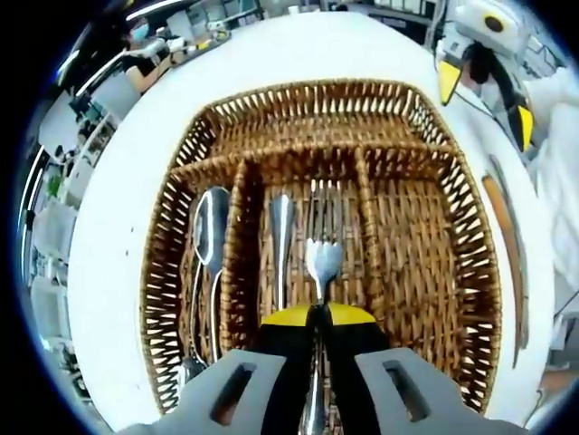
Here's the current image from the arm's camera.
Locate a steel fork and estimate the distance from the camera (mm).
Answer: <323, 258>, 129 mm
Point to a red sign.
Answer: I can't answer that: there isn't a red sign in the photo.
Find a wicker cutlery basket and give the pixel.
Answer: <298, 95>
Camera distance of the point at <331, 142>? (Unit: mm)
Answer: roughly 119 mm
